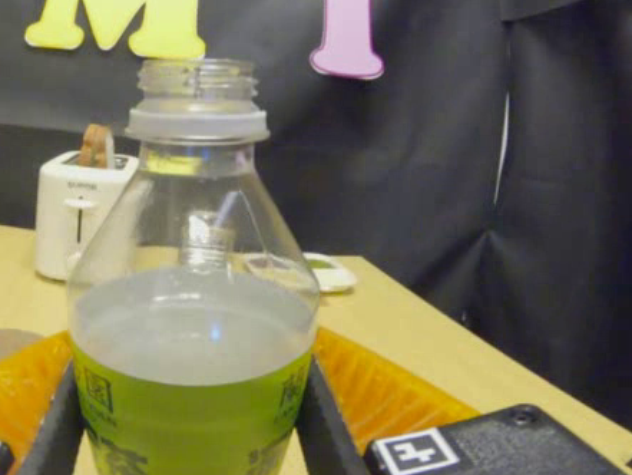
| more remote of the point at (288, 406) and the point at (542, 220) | the point at (542, 220) |
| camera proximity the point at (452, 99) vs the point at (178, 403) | the point at (178, 403) |
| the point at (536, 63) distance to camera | 94 centimeters |
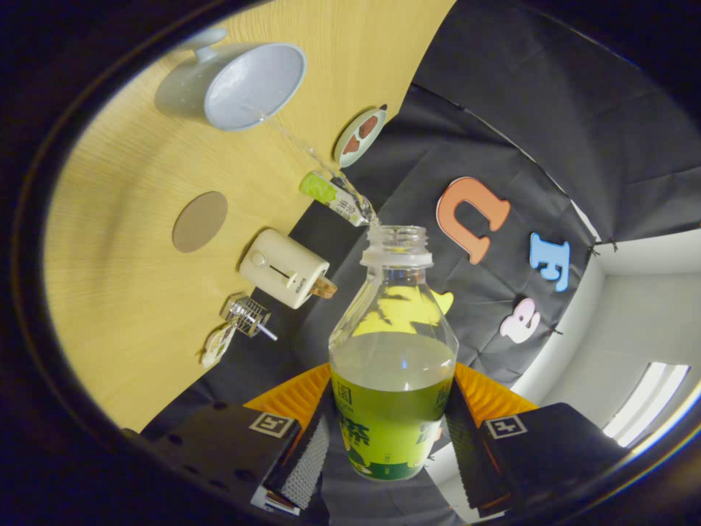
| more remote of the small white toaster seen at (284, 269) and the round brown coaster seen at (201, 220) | the small white toaster |
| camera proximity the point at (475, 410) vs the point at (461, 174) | the point at (475, 410) |
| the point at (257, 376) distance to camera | 81 centimeters |
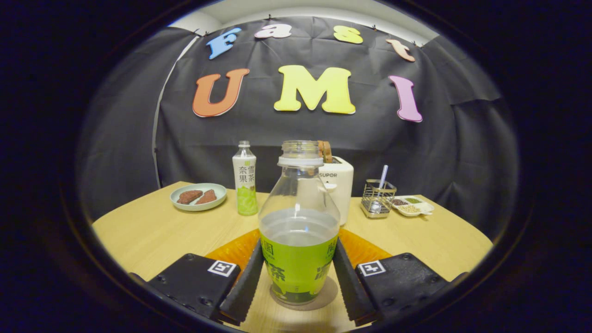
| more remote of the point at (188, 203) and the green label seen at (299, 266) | the point at (188, 203) |
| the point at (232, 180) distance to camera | 62 centimeters |
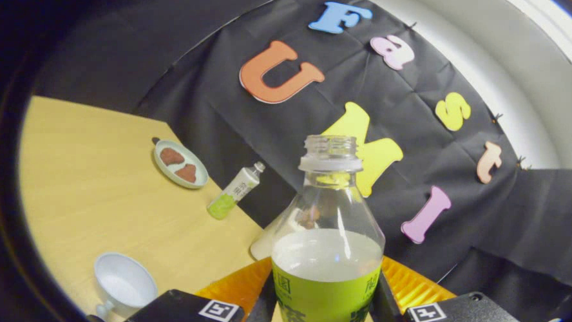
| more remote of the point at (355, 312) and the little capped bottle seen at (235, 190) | the little capped bottle seen at (235, 190) |
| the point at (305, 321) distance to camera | 9 centimeters |
